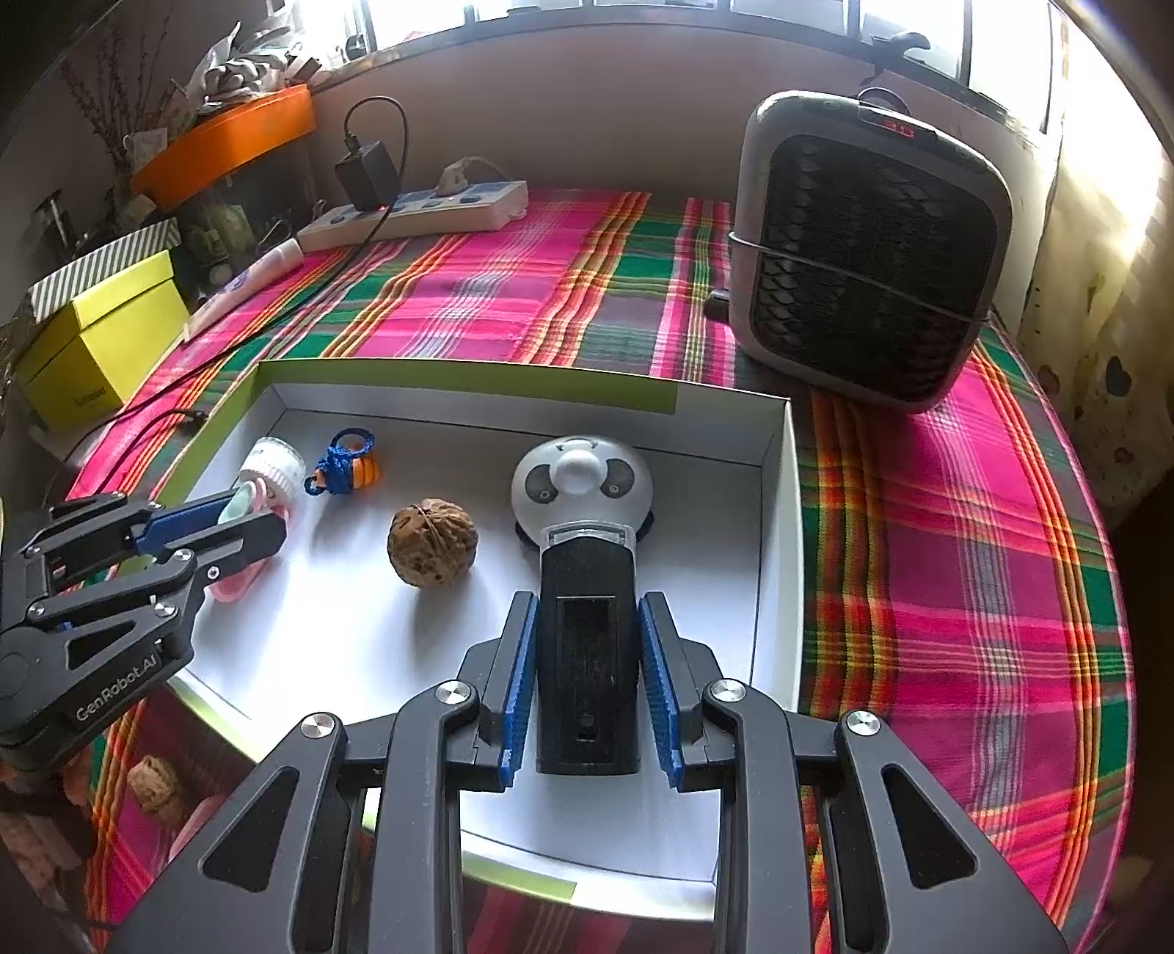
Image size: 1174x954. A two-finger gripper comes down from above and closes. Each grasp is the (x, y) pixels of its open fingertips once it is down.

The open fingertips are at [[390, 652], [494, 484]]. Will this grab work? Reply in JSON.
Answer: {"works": true}

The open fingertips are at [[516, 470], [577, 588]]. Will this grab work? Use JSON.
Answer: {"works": false, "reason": "misses"}

